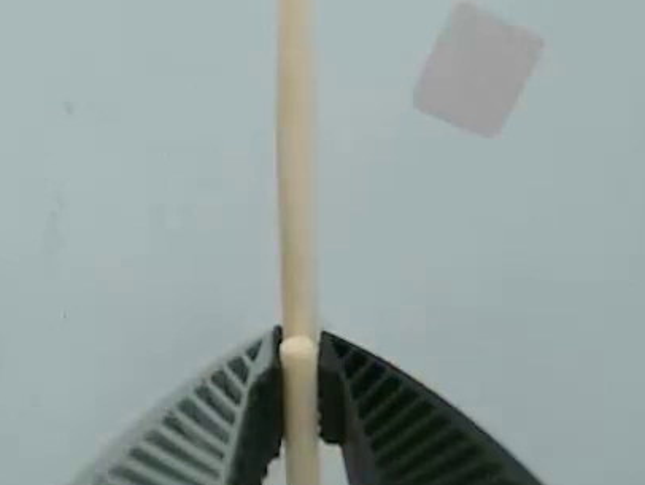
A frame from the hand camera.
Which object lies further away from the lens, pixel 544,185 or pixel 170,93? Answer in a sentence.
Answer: My answer is pixel 544,185.
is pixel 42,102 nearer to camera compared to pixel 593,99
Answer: yes
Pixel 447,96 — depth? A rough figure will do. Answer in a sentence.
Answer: The camera is 378 mm from pixel 447,96.
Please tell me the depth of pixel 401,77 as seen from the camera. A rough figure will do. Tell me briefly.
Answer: Estimated at 368 mm.
